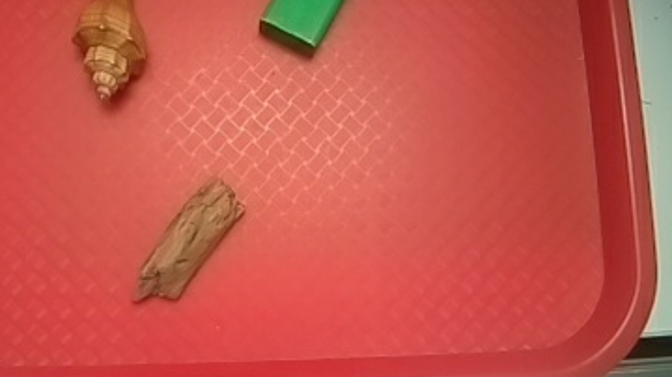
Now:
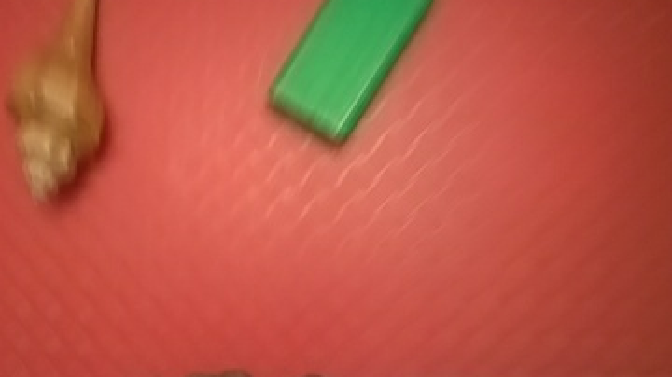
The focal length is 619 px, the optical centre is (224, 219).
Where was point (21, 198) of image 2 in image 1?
[82, 105]
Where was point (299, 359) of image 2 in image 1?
[294, 206]
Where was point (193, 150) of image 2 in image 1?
[207, 67]
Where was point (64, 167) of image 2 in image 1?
[123, 77]
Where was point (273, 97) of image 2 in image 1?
[263, 24]
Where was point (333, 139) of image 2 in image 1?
[306, 51]
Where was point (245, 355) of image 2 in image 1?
[256, 207]
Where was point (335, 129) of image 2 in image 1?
[308, 43]
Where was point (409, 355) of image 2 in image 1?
[370, 196]
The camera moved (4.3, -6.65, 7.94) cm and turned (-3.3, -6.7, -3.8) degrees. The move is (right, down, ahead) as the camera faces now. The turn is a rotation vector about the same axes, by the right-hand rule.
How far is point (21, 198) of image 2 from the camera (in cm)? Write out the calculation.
Match in image 1: (82, 105)
Lens distortion: small
Without the rotation = (82, 105) rotated by (3.3, 6.7, 3.8) degrees = (164, 63)
Disparity in x = 164 - 21 = 143 px
Pixels from centre = 164 - 224 = -60 px
Depth = (focal length × move right - pixels from centre × move ahead) / disparity = (619 × 4.3 - (-60) × 7.94) / 143 = (2661.7 - (-476.4)) / 143 = 3138.1 / 143 = 21.9 cm
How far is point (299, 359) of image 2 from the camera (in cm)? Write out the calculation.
Match in image 1: (294, 206)
Lens distortion: small
Without the rotation = (294, 206) rotated by (3.3, 6.7, 3.8) degrees = (371, 177)
Disparity in y = 177 - 359 = -182 px
Pixels from centre = 177 - 219 = -42 px
Depth = (focal length × move down - pixels from centre × move ahead) / disparity = (619 × (-6.65) - (-42) × 7.94) / (-182) = (-4116.35 - (-333.48)) / (-182) = -3782.87 / (-182) = 20.8 cm
